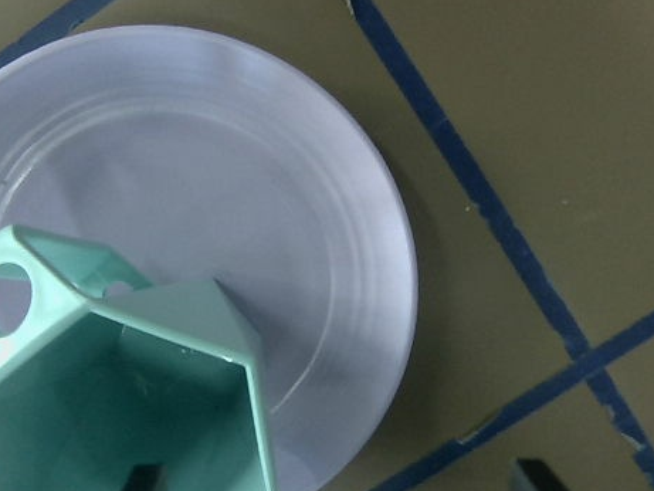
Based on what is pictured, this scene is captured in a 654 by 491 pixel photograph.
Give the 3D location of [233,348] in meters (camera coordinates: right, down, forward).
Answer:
(-0.029, 0.031, 0.199)

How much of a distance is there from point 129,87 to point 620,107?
0.679 ft

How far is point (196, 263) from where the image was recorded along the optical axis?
0.283 meters

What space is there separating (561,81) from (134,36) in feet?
0.583

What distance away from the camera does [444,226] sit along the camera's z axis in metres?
0.290

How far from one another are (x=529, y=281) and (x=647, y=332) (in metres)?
0.057

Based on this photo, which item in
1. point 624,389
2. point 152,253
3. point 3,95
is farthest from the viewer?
point 624,389

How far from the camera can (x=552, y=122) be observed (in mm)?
288

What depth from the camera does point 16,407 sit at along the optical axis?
19.8 centimetres

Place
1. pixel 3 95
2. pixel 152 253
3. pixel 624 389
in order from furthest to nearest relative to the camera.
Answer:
pixel 624 389 → pixel 152 253 → pixel 3 95

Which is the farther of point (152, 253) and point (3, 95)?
point (152, 253)

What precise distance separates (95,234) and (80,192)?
0.063 ft

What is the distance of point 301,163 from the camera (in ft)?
0.910

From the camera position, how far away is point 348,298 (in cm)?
28.3

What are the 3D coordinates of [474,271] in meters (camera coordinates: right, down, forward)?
(0.065, 0.012, 0.293)

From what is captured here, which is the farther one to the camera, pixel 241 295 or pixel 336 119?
pixel 241 295

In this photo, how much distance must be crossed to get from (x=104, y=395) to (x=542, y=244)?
19.5cm

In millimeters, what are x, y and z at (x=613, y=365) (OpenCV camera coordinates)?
(128, 54, 302)

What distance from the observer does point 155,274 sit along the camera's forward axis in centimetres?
28.2

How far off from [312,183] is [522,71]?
0.331 feet

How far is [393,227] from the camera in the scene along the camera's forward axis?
270 mm

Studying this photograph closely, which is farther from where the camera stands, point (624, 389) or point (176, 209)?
point (624, 389)

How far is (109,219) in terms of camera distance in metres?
0.277
